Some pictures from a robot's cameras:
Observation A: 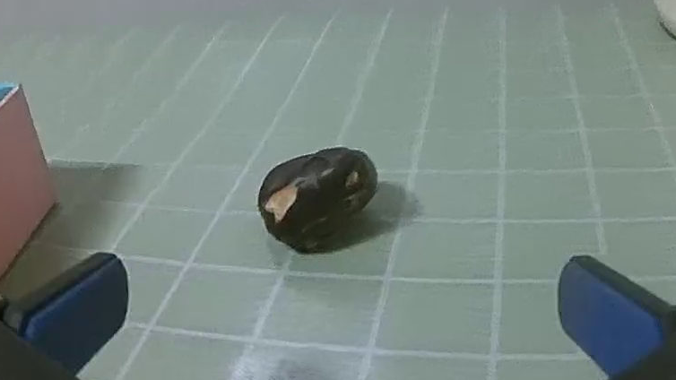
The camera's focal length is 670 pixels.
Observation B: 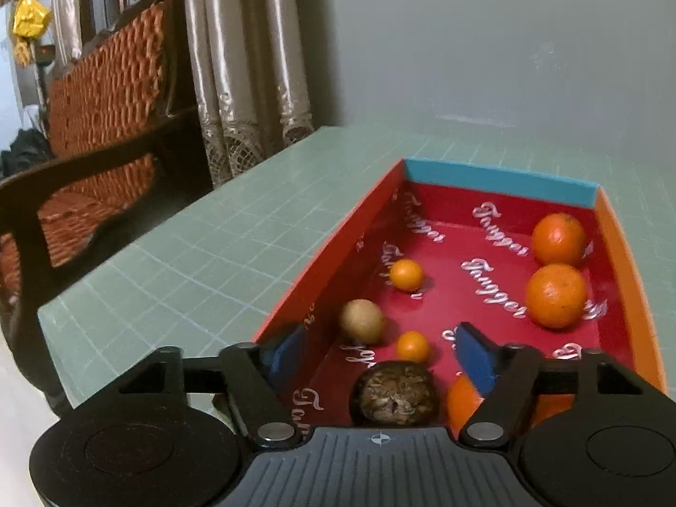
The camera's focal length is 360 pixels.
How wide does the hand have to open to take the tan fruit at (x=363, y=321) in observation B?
2.6 cm
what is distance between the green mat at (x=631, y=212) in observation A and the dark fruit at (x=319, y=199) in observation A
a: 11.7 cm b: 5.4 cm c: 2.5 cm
a
